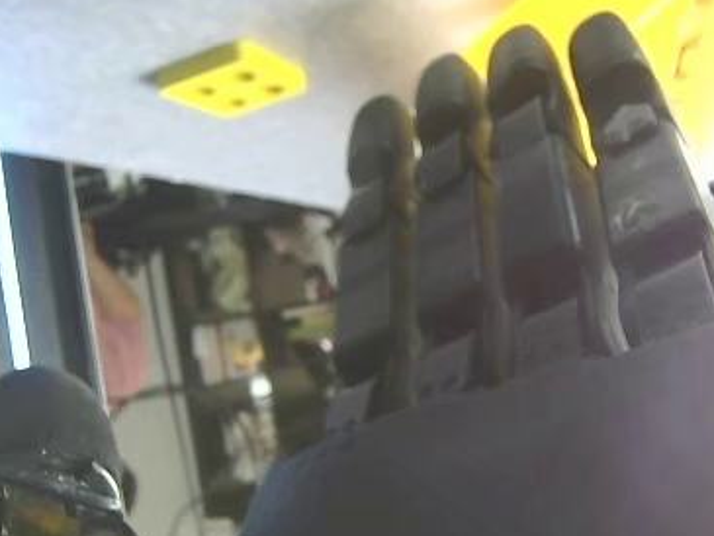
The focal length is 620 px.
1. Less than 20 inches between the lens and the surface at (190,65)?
yes
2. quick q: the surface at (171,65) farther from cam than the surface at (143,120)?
no
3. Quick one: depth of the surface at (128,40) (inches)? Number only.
8.9
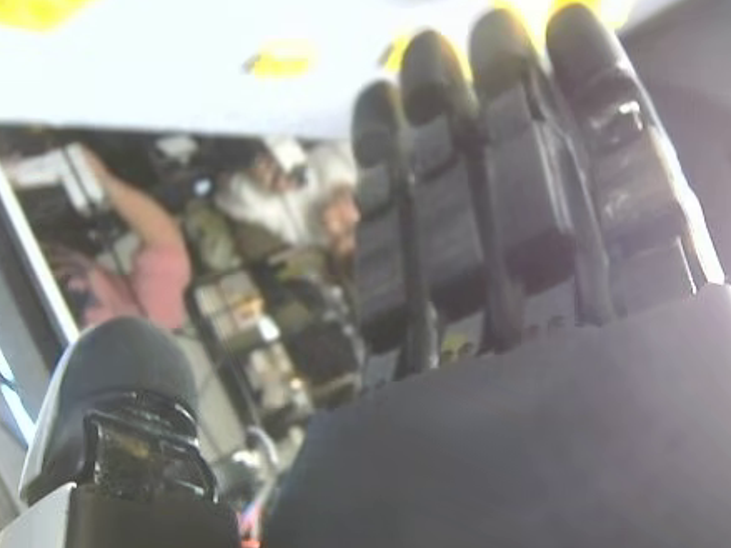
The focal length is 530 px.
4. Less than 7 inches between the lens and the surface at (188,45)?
no
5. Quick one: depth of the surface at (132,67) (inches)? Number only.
12.0
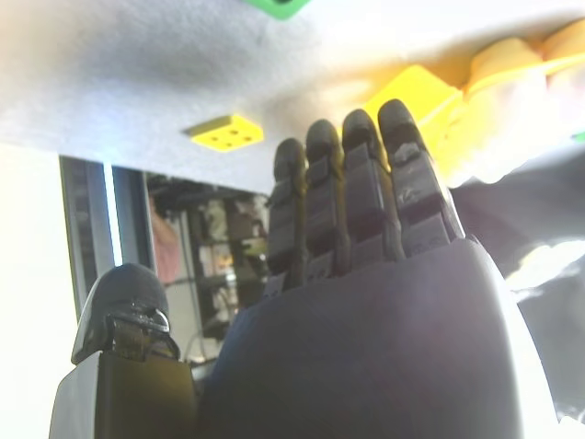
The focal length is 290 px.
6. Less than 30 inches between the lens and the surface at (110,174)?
yes
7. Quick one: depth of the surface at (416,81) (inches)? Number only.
7.0
